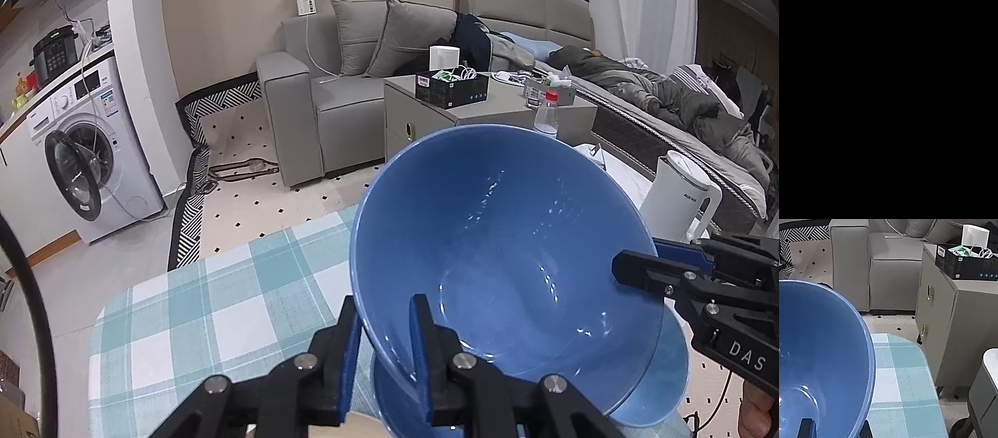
What's the depth to the grey cabinet located at 963,313? -> approximately 69.0 cm
How far apart are the point at 916,241 and the grey cabinet located at 963,313 in real space, point to point? -> approximately 95.9 cm
How far away from the viewer does the point at 928,405 sit? -> approximately 38.5 cm
From where this photo was taken, how far away is the point at 916,241? -> approximately 150.7 cm
Please identify which of the point at 931,404 and the point at 973,344 is nearest the camera. -> the point at 931,404
checking depth order, the point at 854,335 or the point at 973,297 nearer the camera? -> the point at 854,335
